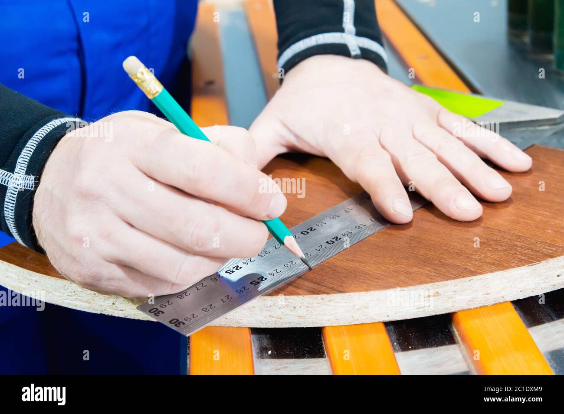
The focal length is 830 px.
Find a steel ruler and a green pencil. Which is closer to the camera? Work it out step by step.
Steel ruler: pixel (270, 266), depth ≈ 41.2 cm
Green pencil: pixel (194, 132), depth ≈ 35.7 cm
Compare the depths: 35.7 < 41.2
Closer to the camera: green pencil
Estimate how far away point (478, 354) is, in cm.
37.2
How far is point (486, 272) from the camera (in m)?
0.396
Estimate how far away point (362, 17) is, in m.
0.588
